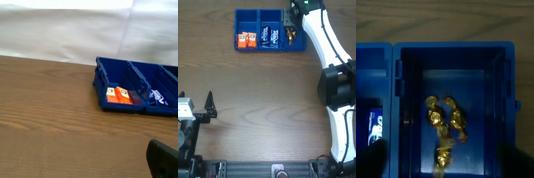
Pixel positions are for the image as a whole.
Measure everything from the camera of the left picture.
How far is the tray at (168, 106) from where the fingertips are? about 16.2 in
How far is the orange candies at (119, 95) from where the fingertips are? about 13.3 in
